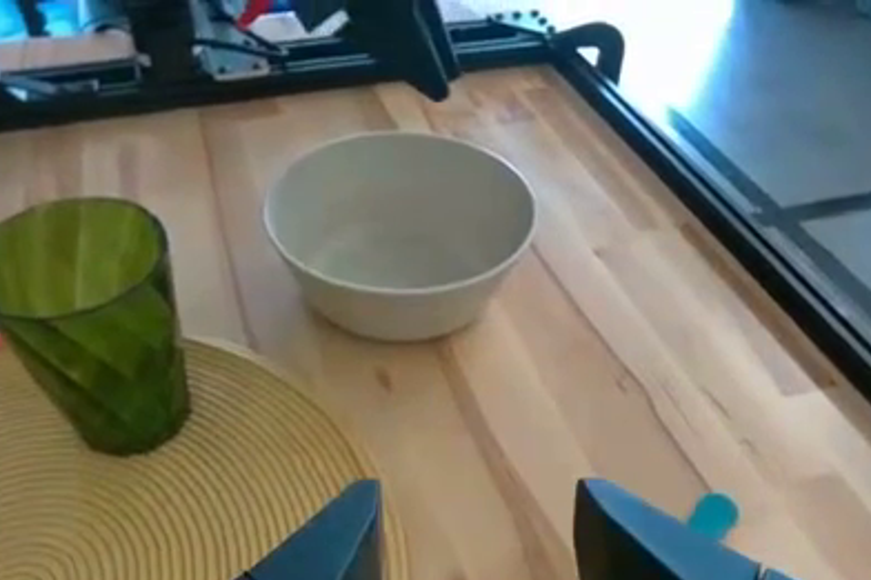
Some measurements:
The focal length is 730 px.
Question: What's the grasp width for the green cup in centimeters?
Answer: approx. 8.0 cm

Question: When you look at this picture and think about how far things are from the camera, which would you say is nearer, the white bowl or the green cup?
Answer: the green cup

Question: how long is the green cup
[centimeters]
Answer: approx. 12.6 cm

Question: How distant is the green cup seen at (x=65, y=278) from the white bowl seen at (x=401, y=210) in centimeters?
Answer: approx. 23.4 cm

